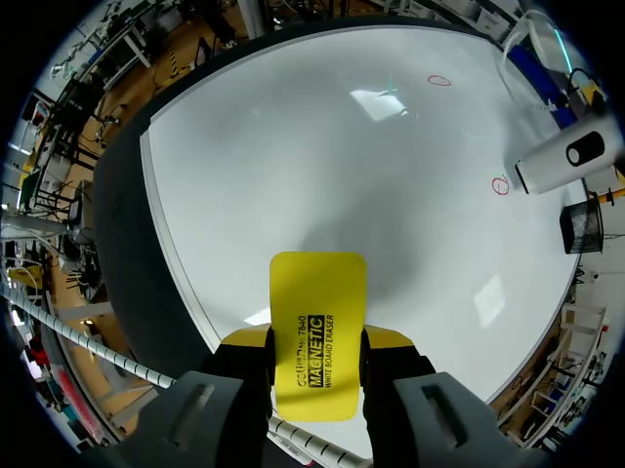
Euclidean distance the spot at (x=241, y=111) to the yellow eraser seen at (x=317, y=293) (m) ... 0.19
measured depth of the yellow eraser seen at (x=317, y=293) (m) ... 0.09
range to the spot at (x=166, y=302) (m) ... 0.16
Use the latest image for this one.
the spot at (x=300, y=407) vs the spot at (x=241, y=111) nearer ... spot at (x=300, y=407)
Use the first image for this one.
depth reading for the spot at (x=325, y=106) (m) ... 0.17
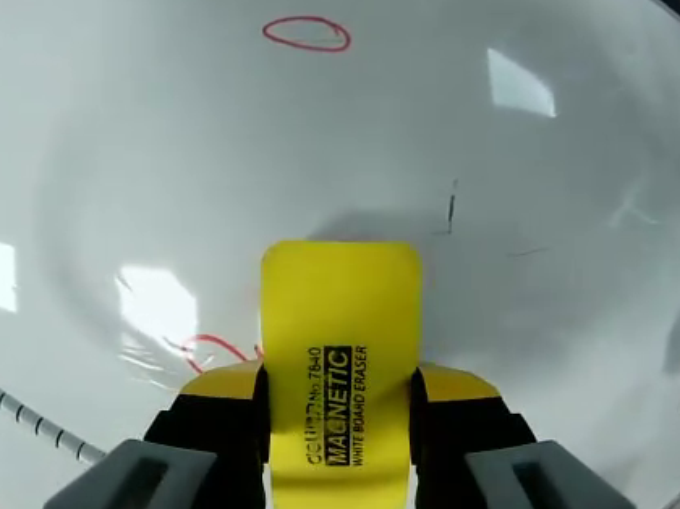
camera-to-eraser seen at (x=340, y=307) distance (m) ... 0.09
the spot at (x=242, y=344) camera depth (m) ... 0.14
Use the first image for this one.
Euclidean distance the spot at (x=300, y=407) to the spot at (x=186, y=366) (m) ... 0.15
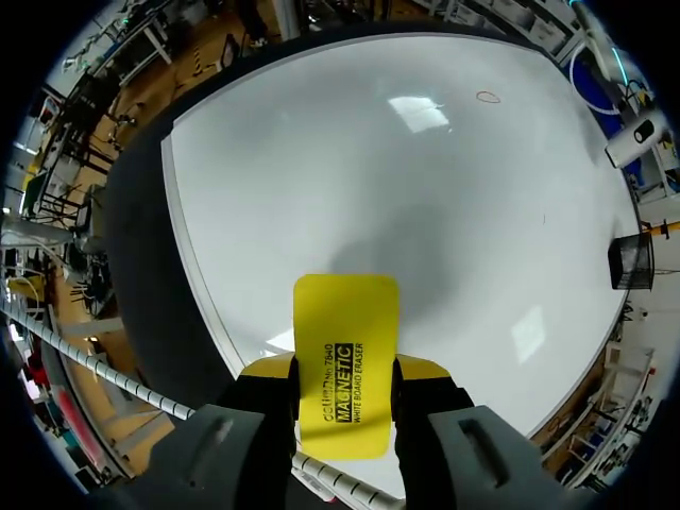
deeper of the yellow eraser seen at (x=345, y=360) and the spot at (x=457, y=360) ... spot at (x=457, y=360)
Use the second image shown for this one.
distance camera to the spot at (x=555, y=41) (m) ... 0.15
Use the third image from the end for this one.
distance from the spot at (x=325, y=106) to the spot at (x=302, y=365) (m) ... 0.21
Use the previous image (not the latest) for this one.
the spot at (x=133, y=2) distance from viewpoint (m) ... 0.13
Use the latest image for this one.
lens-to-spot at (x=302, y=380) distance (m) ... 0.09
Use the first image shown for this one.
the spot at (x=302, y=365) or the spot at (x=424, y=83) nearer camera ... spot at (x=302, y=365)
